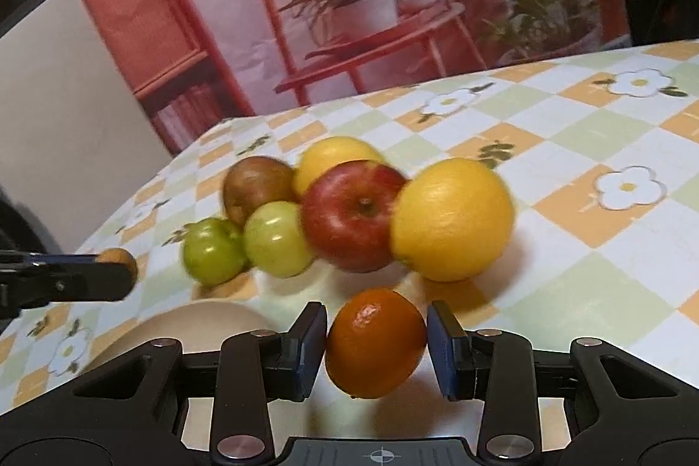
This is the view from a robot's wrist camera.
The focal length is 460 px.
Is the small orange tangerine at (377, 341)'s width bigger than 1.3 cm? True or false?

True.

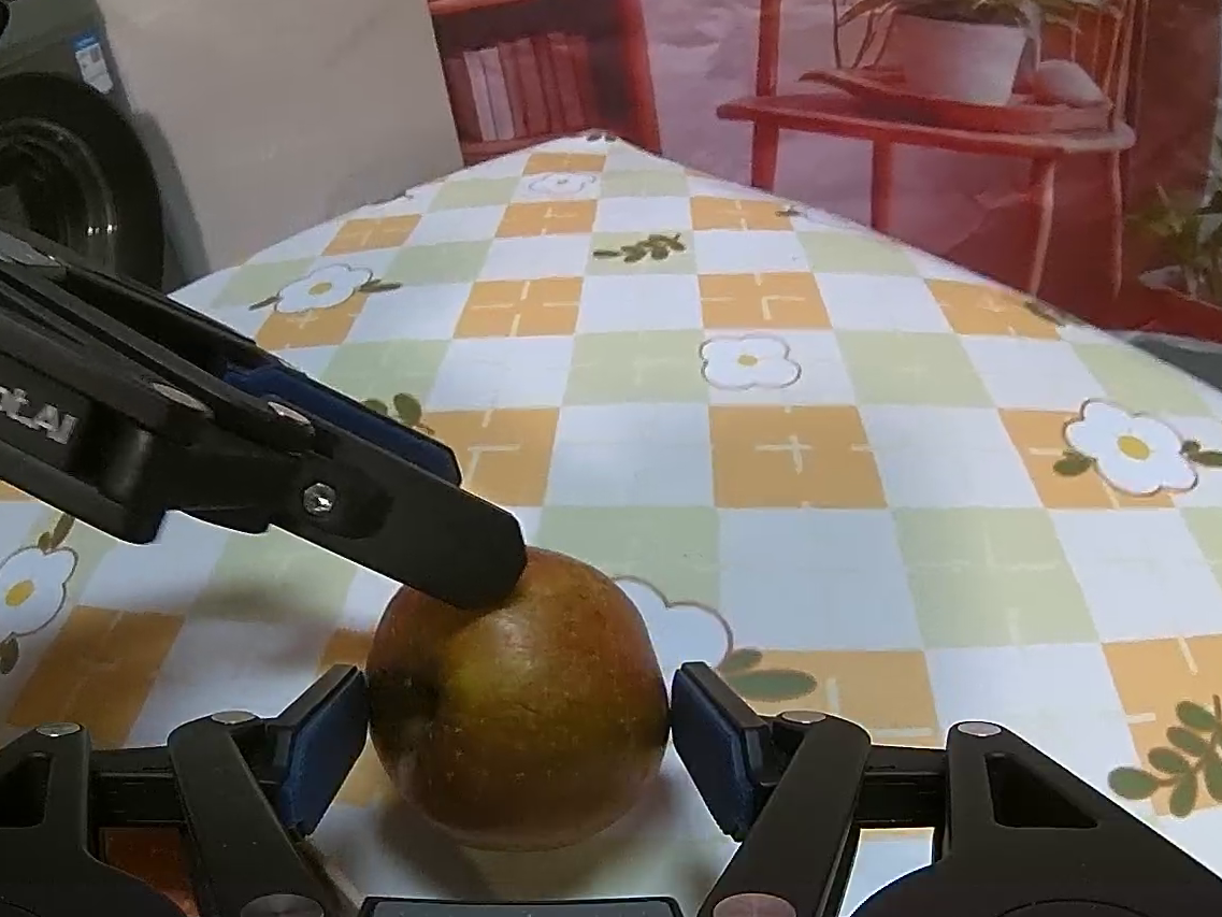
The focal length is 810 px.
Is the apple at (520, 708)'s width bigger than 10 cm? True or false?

False.

